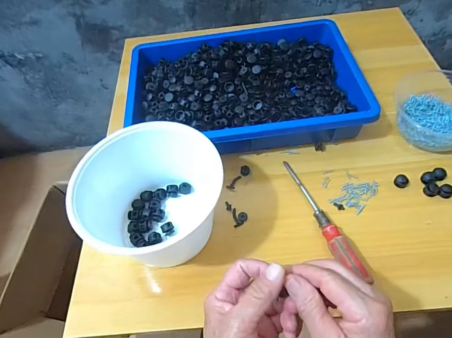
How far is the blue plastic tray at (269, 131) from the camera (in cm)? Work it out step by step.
Opposite edges: (124, 123), (374, 92)
True size ~ 41.9 cm
Size in pixels = sqrt((374 - 124)**2 + (123 - 92)**2) = 252 px
Focal length ~ 320 px
Depth = focal length * true size / size in pixels = 320 * 41.9 / 252 = 53.2 cm
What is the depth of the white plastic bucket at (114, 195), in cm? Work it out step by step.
Opposite edges: (66, 190), (221, 190)
True size ~ 19.8 cm
Size in pixels = 221 - 66 = 155 px
Depth = focal length * true size / size in pixels = 320 * 19.8 / 155 = 40.9 cm
